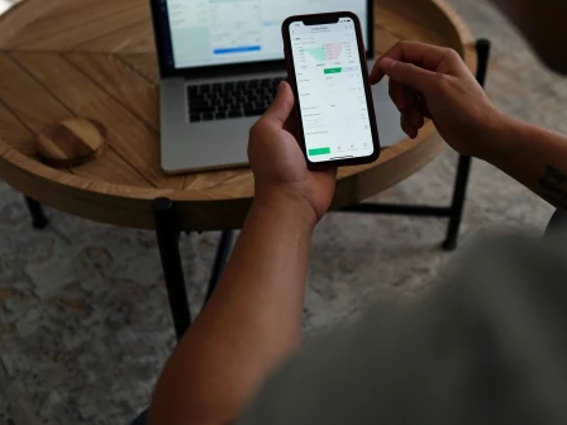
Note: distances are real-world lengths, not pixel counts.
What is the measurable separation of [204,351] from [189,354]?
0.04ft

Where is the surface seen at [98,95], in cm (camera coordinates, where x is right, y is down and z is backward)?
(-33, -21, -130)

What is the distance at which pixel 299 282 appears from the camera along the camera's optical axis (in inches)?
23.1

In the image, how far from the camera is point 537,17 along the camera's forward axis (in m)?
0.44

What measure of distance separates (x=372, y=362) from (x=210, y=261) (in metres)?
1.29

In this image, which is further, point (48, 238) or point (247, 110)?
point (48, 238)

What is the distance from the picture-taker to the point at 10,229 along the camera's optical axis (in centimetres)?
168

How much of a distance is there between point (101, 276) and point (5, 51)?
1.59 ft

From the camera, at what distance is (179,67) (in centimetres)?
128

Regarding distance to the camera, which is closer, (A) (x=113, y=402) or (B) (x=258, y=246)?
(B) (x=258, y=246)

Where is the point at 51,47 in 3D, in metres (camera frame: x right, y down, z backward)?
(-0.44, -0.32, -1.42)

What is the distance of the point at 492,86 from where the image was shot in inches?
81.3

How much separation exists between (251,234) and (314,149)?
13.6 inches

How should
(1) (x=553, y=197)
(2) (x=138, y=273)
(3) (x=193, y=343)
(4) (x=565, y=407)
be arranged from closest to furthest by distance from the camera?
(4) (x=565, y=407)
(3) (x=193, y=343)
(1) (x=553, y=197)
(2) (x=138, y=273)

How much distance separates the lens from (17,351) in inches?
56.0

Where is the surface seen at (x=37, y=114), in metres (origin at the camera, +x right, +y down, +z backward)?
(-0.42, -0.17, -1.26)

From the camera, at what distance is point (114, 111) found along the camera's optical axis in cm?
126

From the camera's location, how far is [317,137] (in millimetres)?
971

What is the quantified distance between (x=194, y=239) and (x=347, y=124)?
703mm

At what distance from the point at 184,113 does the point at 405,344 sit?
0.98m

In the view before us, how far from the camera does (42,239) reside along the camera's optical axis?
1.65 m

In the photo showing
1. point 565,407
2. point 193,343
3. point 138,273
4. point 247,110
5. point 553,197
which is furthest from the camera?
point 138,273

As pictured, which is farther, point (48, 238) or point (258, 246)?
point (48, 238)
